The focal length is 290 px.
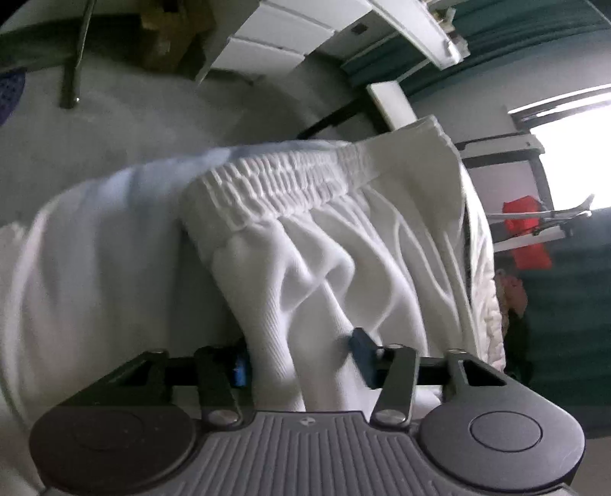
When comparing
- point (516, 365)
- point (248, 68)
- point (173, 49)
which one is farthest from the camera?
point (516, 365)

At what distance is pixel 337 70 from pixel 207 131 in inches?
49.06

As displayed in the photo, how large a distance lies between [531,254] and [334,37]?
5.332 ft

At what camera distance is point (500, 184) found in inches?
53.72

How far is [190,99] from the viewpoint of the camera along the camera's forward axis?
89.3cm

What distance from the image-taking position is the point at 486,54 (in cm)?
105.9

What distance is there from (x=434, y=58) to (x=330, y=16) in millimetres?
779

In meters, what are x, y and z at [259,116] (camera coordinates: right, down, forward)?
(-0.199, -0.621, 1.103)

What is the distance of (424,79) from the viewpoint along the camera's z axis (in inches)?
54.98

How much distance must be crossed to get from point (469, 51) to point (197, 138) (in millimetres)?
1562

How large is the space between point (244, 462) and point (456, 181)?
1.033ft

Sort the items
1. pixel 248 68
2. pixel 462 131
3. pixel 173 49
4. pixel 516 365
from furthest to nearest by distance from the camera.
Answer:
pixel 462 131, pixel 516 365, pixel 248 68, pixel 173 49

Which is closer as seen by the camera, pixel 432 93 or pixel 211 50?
pixel 211 50

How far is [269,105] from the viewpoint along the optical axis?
1.154 m

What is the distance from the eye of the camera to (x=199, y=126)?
2.970ft

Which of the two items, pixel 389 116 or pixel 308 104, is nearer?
pixel 389 116

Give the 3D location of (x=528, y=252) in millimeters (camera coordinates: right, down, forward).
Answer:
(1031, -48, 1038)

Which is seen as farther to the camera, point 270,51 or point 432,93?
point 432,93

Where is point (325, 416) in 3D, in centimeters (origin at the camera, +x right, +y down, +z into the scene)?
(0.5, 3.7, 6.3)

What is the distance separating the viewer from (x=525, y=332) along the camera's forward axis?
3.957 feet

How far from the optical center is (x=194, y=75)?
91.0cm

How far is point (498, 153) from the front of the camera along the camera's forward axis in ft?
2.662

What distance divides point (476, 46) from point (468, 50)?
0.065 m
